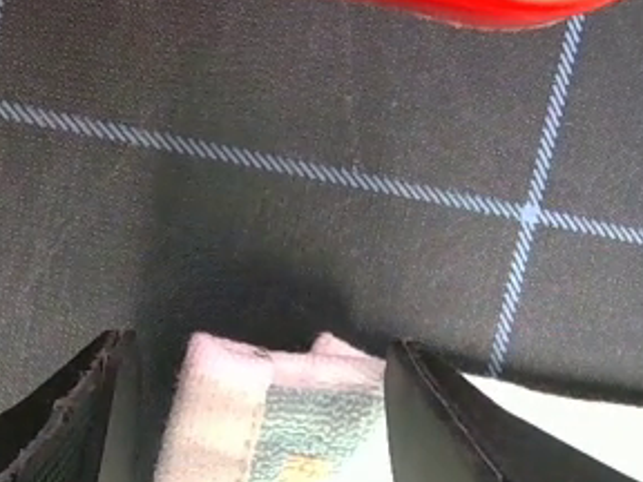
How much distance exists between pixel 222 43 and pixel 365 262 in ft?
0.157

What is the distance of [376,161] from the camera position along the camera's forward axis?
0.537 ft

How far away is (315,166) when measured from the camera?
16.2 cm

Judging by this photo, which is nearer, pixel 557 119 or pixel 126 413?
pixel 126 413

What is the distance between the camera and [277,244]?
162mm

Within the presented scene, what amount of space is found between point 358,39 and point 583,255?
6.1cm

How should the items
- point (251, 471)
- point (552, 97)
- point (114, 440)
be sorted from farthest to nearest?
1. point (552, 97)
2. point (251, 471)
3. point (114, 440)

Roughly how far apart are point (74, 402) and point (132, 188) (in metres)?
0.057

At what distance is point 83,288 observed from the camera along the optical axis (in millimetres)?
157

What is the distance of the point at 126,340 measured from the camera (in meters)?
0.141

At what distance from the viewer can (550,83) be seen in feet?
0.552

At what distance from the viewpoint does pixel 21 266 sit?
0.154m

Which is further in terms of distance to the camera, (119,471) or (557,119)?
(557,119)

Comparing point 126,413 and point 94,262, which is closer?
point 126,413

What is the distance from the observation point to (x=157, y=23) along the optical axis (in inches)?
6.03

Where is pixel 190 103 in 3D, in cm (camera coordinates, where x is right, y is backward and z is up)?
(-2.3, -15.6, 2.4)

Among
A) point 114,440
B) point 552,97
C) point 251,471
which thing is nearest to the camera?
point 114,440

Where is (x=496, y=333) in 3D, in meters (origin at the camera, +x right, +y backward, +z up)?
(0.034, -0.173, -0.018)

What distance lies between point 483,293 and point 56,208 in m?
0.082

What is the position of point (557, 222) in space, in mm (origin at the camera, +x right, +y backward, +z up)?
(45, -172, 4)

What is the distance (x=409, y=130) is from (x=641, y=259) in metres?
0.054

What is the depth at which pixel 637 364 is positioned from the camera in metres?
0.179

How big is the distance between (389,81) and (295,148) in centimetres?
2.1
